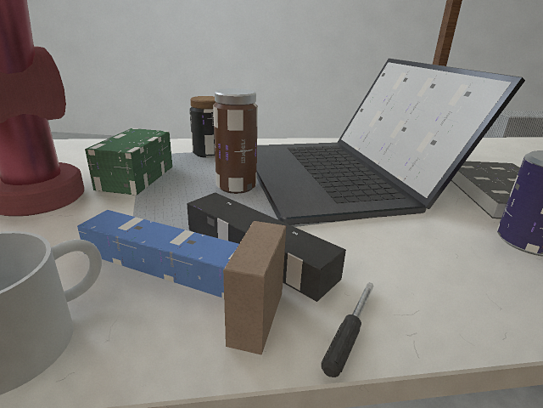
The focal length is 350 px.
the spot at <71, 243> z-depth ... 28.4cm
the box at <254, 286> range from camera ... 24.5cm
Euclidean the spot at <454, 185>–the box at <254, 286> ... 49.6cm
